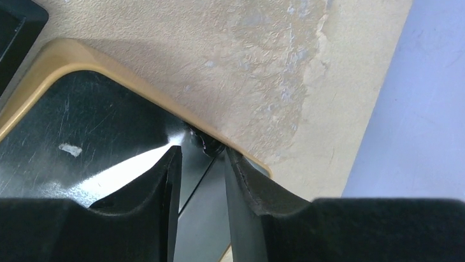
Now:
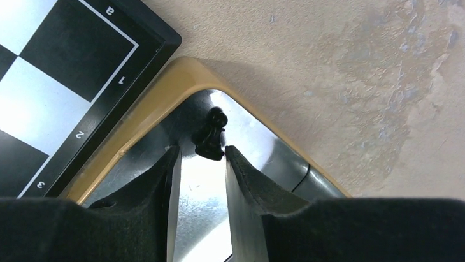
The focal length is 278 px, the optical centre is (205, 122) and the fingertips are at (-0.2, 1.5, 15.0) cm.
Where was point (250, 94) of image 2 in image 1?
[148, 71]
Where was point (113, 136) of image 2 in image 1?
out of view
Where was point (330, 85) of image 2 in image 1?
[229, 53]
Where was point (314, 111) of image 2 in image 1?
[218, 81]
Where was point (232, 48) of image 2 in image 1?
[118, 22]
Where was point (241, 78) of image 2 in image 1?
[135, 55]
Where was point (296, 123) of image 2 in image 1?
[202, 96]
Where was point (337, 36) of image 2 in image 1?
[228, 2]
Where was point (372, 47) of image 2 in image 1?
[262, 12]
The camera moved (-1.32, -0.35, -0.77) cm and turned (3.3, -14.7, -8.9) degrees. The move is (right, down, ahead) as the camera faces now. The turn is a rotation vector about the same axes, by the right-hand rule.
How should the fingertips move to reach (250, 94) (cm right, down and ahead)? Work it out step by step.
Match in image 1: (148, 71)
Lens distortion: small
Without the rotation = (148, 71) rotated by (-3.3, 14.7, 8.9) degrees = (227, 86)
Parallax in x = 227 - 250 = -23 px
Pixels from centre = 227 - 205 = 22 px
Depth = (focal length * move right - pixels from centre * move ahead) / parallax = (278 * (-1.32) - 22 * (-0.77)) / (-23) = (-366.96 - (-16.94)) / (-23) = -350.02 / (-23) = 15.2 cm
Right of the camera = (x - centre x) * depth / focal length = (250 - 205) * 15.2 / 278 = 2.5 cm
Down from the camera = (y - centre y) * depth / focal length = (94 - 122) * 15.2 / 278 = -1.5 cm
From the fingertips = (right, down, depth) - fingertips = (2.5, -1.5, 15.2) - (-0.2, 1.5, 15.0) = (2.7, -3.0, 0.2) cm
If I closed now, would that point be between the fingertips? no
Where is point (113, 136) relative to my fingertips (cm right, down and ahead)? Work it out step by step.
Match in image 1: out of view, so can't triangulate
Depth by eye: about 13.3 cm
Right of the camera = (x - centre x) * depth / focal length = (113 - 205) * 13.3 / 278 = -4.4 cm
Down from the camera = (y - centre y) * depth / focal length = (136 - 122) * 13.3 / 278 = 0.7 cm
From the fingertips = (right, down, depth) - fingertips = (-4.4, 0.7, 13.3) - (-0.2, 1.5, 15.0) = (-4.2, -0.8, -1.7) cm
If I closed now, would that point be between the fingertips? no
